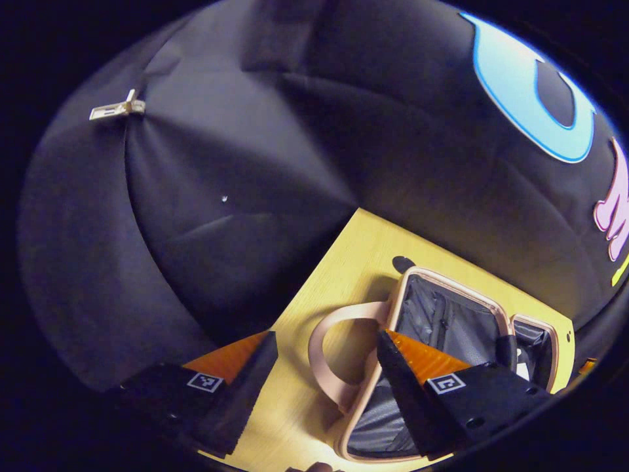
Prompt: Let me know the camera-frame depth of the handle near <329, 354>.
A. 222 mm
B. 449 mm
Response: A

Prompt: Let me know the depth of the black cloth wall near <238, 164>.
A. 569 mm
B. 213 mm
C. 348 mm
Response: C

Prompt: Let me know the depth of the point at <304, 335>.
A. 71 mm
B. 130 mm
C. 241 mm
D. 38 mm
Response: C

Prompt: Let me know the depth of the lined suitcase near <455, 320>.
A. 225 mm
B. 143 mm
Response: A

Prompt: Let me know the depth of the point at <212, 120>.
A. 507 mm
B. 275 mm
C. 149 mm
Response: B

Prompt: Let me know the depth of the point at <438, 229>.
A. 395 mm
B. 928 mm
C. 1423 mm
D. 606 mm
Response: A

